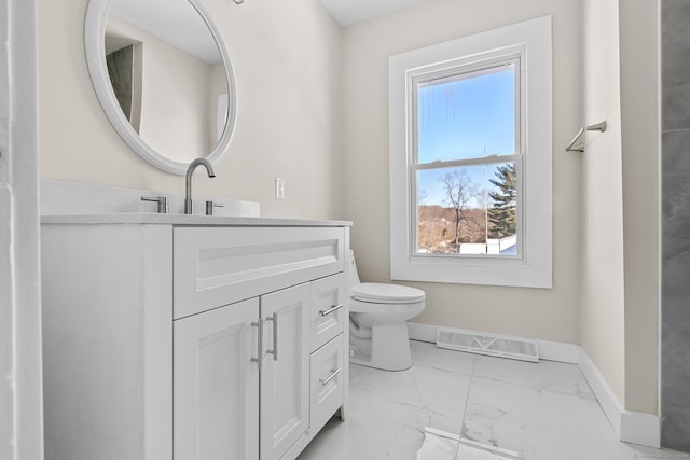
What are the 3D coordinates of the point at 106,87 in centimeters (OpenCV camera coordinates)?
(-76, -45, 110)

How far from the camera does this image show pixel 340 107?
2.64m

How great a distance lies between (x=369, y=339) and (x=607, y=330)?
1.16 meters

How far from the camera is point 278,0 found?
1.97 meters

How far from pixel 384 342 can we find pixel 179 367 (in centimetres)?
141

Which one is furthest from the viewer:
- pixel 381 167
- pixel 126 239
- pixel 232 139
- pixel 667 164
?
pixel 381 167

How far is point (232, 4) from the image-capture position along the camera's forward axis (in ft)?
5.33

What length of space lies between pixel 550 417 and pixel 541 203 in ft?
3.81

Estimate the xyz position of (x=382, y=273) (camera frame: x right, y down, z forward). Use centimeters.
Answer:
(27, 31, 252)

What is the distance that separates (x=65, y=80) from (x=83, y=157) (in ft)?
0.74

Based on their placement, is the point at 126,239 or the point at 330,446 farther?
the point at 330,446

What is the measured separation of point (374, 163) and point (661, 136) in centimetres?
160

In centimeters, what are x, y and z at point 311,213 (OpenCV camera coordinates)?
(-22, -10, 224)

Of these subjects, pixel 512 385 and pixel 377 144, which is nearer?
pixel 512 385

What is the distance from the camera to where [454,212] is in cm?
237

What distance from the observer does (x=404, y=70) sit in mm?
2418

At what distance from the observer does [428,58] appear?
234 cm

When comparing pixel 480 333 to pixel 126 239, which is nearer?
pixel 126 239

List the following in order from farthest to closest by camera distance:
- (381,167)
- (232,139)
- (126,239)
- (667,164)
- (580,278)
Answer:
(381,167)
(580,278)
(232,139)
(667,164)
(126,239)

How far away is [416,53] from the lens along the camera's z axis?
2377 millimetres

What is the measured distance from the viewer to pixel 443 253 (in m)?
2.38

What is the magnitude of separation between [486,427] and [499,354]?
82cm

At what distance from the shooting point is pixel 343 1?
2.37m
